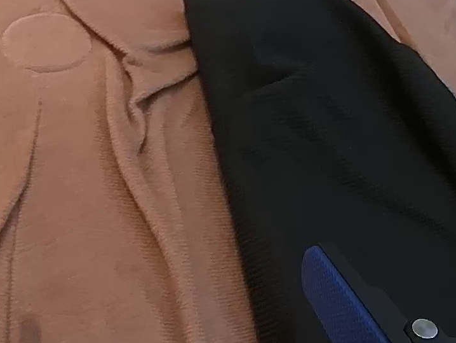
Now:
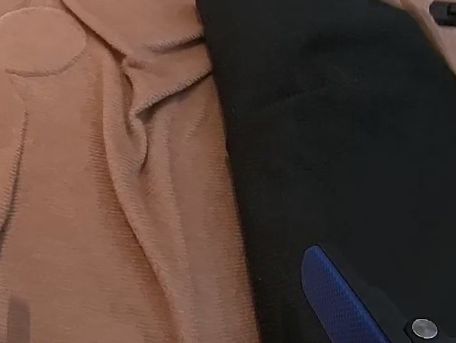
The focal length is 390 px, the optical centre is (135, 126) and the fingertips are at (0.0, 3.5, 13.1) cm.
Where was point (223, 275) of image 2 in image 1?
[215, 242]
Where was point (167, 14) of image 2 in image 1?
[161, 20]
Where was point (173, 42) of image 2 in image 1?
[167, 43]
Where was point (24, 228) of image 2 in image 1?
[39, 198]
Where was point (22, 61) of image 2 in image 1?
[35, 58]
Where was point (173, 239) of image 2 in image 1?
[170, 206]
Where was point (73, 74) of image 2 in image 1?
[81, 70]
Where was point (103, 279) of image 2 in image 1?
[109, 242]
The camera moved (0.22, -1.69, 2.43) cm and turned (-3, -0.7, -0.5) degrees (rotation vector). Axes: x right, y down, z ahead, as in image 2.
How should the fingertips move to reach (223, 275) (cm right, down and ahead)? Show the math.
In image 1: (215, 242)
Lens distortion: too large to triangulate
Depth ≈ 15.0 cm
Right of the camera ≈ 3.6 cm
Down from the camera ≈ 6.1 cm
From the fingertips = (right, down, depth) - fingertips = (3.6, 6.1, 15.0) - (0.0, 3.5, 13.1) = (3.6, 2.6, 1.9) cm
Is that point where the fingertips would close? no
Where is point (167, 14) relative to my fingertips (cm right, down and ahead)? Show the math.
In image 1: (161, 20)
Lens distortion: small
Corrected for the turn = (161, 20) rotated by (3, 0.7, 0.5) degrees = (167, -2)
Disparity in y = -2 - 14 = -16 px
Pixels from centre = -2 - 126 = -128 px
Depth = (focal length × move down - pixels from centre × move ahead) / disparity = (390 × (-1.69) - (-128) × 2.43) / (-16) = (-659.1 - (-311.04)) / (-16) = -348.06 / (-16) = 21.8 cm
Right of the camera ≈ 1.8 cm
Down from the camera ≈ -6.5 cm
From the fingertips = (right, down, depth) - fingertips = (1.8, -6.5, 21.8) - (0.0, 3.5, 13.1) = (1.8, -10.0, 8.7) cm
Is that point where the fingertips would close? no
